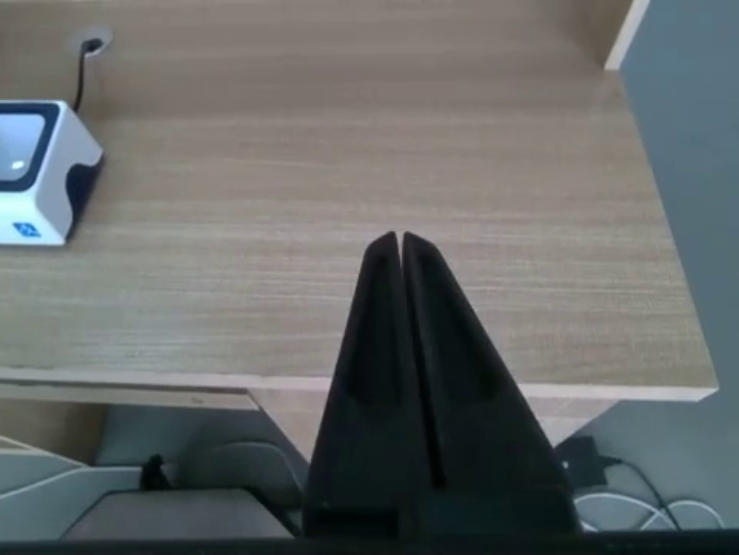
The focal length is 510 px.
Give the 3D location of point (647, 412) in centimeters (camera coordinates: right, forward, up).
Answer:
(56.6, 103.6, -27.5)

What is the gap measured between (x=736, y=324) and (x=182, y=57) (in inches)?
47.41

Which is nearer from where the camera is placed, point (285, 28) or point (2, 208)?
point (2, 208)

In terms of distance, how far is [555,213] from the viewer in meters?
0.415

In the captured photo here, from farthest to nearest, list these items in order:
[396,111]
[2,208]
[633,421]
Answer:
[633,421]
[396,111]
[2,208]

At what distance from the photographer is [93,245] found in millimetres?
415

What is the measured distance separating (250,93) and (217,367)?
0.293m

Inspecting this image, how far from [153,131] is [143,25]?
0.604 feet

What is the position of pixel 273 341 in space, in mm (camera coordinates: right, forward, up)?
(-70, 364, -46)

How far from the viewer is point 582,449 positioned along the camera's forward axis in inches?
38.58

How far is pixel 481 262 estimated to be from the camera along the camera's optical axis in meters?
0.393

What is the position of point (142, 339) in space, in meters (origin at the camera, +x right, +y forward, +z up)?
(-0.170, 0.369, -0.046)

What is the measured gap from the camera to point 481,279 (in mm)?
386

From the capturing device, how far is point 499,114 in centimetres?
47.3

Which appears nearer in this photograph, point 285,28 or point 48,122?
point 48,122

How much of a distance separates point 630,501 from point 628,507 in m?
0.012

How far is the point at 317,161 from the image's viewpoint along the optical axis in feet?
1.489

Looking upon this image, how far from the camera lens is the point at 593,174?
43.3 centimetres

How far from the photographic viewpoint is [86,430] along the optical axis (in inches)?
39.95

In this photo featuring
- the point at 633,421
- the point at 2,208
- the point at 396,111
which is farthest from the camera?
the point at 633,421

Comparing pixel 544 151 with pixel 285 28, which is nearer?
pixel 544 151

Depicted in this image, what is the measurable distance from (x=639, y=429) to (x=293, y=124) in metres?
0.927

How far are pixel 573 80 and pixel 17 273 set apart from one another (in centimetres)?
53.1
